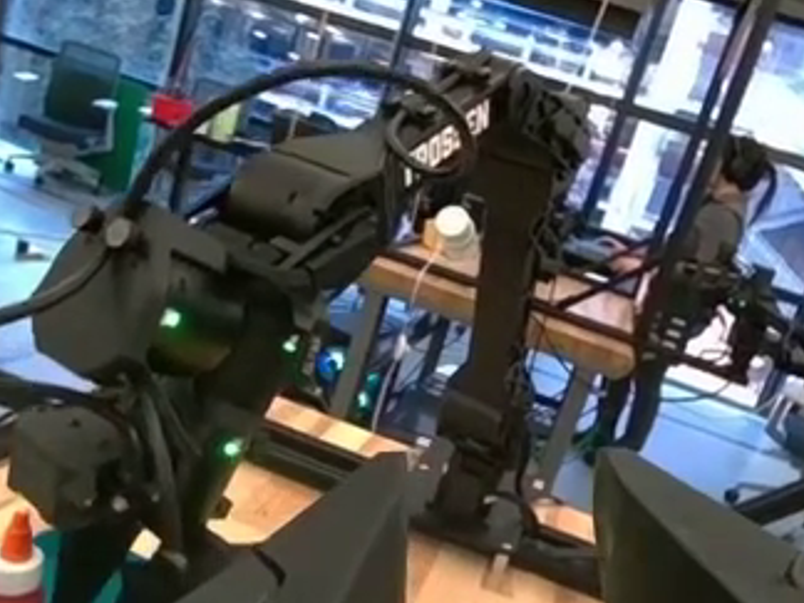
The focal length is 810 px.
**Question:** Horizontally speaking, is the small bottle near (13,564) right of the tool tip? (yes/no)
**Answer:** no

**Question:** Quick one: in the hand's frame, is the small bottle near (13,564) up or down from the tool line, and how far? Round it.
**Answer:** down: 0.18 metres

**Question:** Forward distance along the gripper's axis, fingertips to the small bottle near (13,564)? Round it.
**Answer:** 0.24 metres

